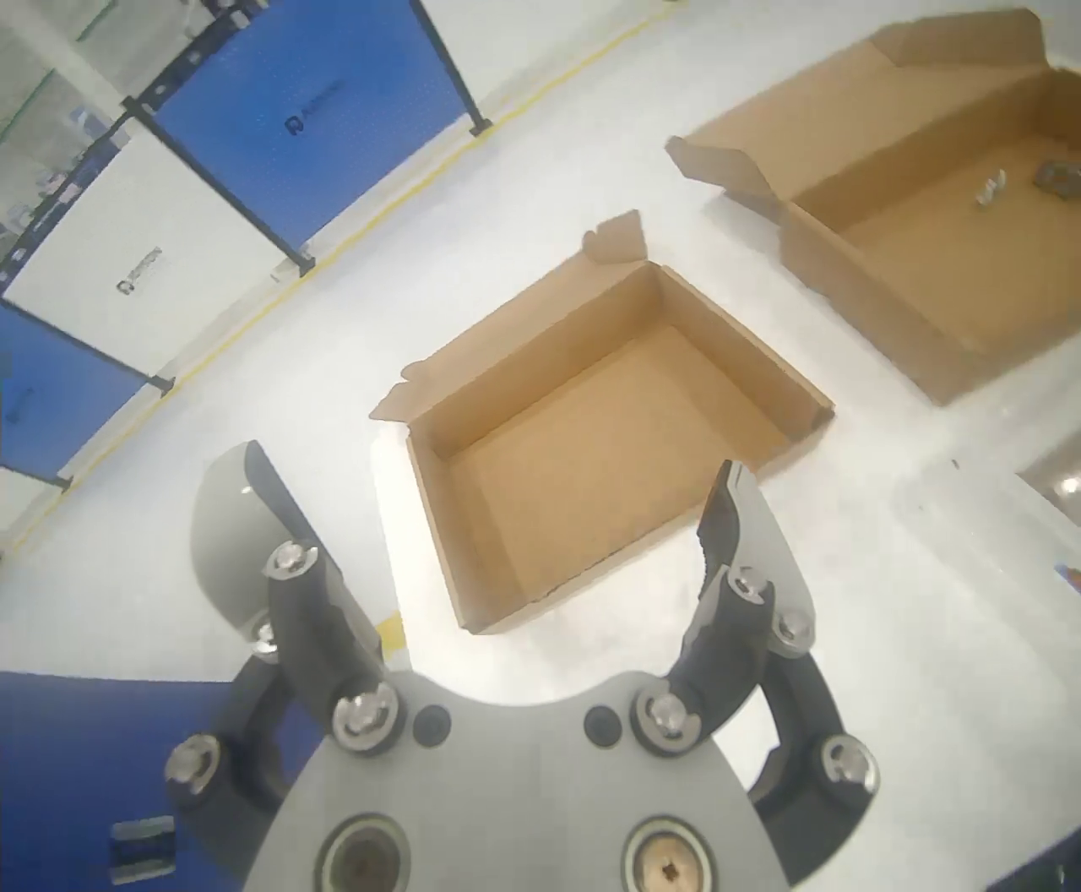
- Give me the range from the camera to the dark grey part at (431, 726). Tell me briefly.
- Around 61 mm.
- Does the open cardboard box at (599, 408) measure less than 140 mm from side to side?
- No.
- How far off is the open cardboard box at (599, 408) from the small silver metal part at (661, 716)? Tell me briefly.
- 382 mm
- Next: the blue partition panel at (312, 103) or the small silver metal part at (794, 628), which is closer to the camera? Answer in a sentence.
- Pretty sure it's the small silver metal part.
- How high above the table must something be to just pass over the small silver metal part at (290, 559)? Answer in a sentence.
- It reaches 304 mm.
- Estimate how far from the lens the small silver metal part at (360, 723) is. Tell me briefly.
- 57 mm or so.
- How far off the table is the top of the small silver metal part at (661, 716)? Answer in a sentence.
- It reaches 287 mm.
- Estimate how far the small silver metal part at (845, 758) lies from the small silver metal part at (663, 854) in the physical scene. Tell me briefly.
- Around 40 mm, point to point.
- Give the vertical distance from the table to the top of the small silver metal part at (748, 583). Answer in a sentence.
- Its top is 262 mm up.
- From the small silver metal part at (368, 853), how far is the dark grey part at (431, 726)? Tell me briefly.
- About 17 mm apart.
